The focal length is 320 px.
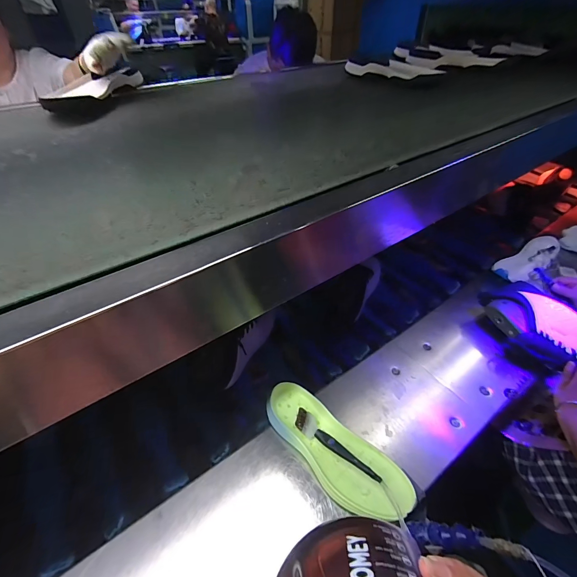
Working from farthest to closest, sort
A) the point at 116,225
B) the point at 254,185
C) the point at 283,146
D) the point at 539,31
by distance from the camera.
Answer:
the point at 539,31
the point at 283,146
the point at 254,185
the point at 116,225

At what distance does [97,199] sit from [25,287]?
0.486 ft

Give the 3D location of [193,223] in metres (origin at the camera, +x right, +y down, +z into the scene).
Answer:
(-0.103, -0.070, 0.342)

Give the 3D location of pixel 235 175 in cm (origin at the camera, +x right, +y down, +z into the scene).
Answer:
(-7.2, -15.4, 43.2)

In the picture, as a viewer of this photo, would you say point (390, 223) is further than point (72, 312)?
Yes

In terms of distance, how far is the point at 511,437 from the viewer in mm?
708

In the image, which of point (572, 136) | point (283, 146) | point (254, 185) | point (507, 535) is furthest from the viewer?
point (507, 535)

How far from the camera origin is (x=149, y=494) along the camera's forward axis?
1.921ft

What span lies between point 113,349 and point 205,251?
0.475 metres

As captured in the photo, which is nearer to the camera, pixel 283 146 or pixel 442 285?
pixel 283 146

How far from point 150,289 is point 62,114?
24.43 inches

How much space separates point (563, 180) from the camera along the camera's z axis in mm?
1232

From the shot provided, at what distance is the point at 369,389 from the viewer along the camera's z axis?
64.3cm

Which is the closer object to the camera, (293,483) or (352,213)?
(293,483)

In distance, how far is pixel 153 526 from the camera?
48.2 cm

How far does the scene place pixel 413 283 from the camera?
1.033 metres

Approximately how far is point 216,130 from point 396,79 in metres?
0.554

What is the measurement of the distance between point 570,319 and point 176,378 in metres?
0.827

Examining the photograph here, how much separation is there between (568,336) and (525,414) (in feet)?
0.763

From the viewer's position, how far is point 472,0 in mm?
1145

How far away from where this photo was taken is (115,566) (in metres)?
0.448

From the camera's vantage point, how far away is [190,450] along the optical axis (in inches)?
24.42

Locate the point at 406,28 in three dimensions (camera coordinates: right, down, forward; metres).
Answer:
(0.498, -1.094, 1.331)
